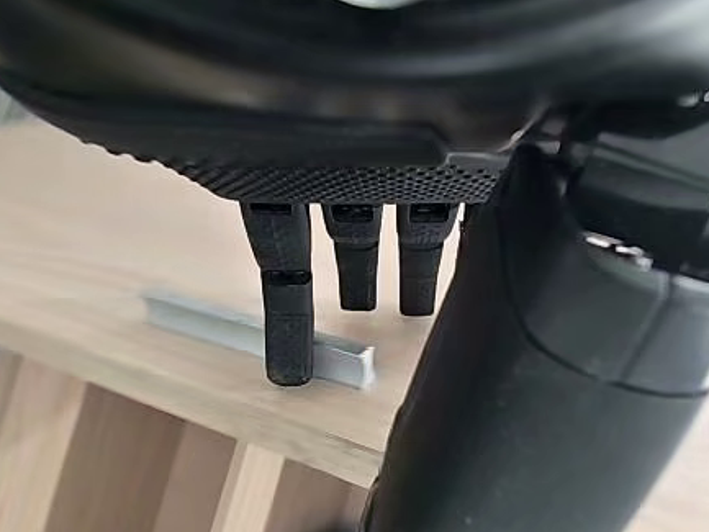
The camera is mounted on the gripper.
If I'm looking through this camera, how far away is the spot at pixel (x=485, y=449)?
about 6.3 centimetres

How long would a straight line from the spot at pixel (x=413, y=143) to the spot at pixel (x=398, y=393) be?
about 10.4 centimetres

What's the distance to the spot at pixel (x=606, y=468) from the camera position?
about 5.9 centimetres

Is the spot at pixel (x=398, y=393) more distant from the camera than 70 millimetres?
yes

